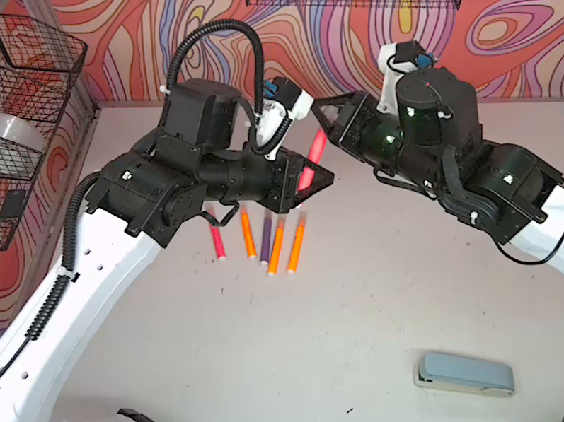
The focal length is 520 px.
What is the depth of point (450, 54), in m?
1.194
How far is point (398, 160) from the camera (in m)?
0.536
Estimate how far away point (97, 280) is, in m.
0.423
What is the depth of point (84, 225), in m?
0.446
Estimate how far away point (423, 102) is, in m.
0.457
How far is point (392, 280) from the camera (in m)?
0.942
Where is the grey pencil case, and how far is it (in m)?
(461, 372), 0.799 m
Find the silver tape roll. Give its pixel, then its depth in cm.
(7, 143), 71.3 cm
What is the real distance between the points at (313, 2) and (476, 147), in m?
0.687
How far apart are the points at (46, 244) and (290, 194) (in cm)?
68.8
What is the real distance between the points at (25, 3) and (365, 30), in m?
0.691
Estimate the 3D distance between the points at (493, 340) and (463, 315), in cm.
6.1
